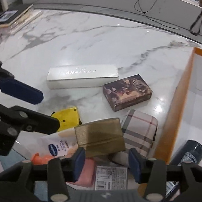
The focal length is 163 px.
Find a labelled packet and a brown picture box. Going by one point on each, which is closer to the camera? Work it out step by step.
Labelled packet: pixel (109, 177), depth ≈ 20.3 cm
Brown picture box: pixel (127, 92), depth ≈ 31.5 cm
Depths: 20.3 < 31.5
Closer to the camera: labelled packet
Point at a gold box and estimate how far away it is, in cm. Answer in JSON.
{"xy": [99, 138], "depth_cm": 19.5}
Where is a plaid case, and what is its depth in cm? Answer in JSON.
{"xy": [140, 131], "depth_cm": 27.0}
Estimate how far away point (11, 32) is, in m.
0.514
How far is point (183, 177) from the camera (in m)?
0.078
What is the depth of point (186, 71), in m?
0.265
